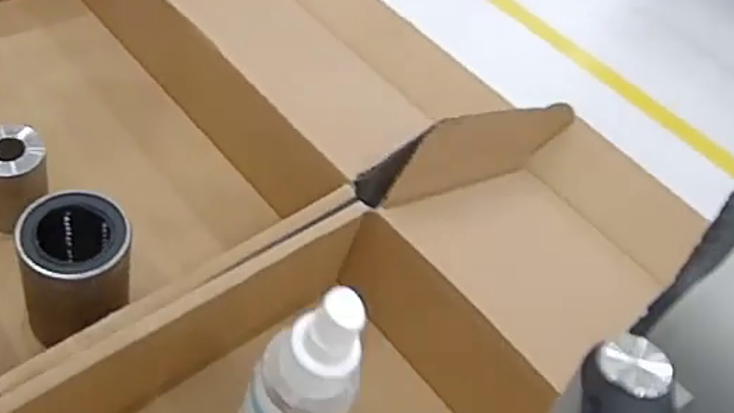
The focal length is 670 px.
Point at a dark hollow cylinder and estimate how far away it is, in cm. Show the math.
Location: (76, 269)
Opposite edges: (21, 274), (129, 256)
Apparent span = √((129 − 21)² + (274 − 256)²) = 109 px
Physical span ≈ 4.6 cm
Distance = focal length × physical span ÷ apparent span = 670 × 4.6 ÷ 109 = 28.3 cm
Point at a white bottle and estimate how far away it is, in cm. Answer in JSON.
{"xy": [294, 396], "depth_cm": 24.7}
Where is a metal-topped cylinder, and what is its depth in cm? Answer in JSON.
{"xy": [7, 175], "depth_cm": 34.3}
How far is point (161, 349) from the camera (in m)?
0.303
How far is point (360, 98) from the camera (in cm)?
48.6
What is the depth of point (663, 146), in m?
1.566
